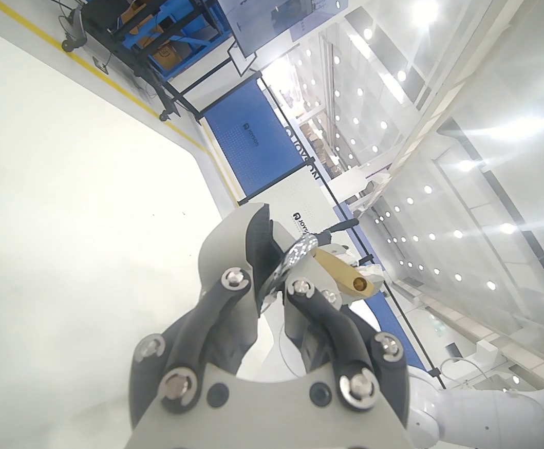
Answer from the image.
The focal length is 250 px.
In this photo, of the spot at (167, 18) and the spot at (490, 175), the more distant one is the spot at (490, 175).
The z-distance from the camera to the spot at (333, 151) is 7.73 m.
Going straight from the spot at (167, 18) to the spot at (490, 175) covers 6.18 m.
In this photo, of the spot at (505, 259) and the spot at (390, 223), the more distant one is the spot at (390, 223).
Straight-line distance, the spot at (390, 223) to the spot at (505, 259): 3.34 m.
